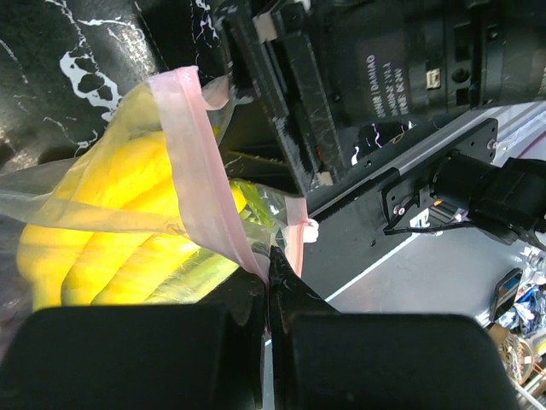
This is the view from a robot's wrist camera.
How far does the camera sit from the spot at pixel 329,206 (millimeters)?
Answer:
388 mm.
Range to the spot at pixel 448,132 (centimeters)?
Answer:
42.3 cm.
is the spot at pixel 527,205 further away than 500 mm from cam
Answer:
No.
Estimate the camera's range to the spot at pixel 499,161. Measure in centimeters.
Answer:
50.4 cm.
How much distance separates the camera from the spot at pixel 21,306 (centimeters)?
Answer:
25.3 cm.
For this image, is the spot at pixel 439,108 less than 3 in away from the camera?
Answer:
No.
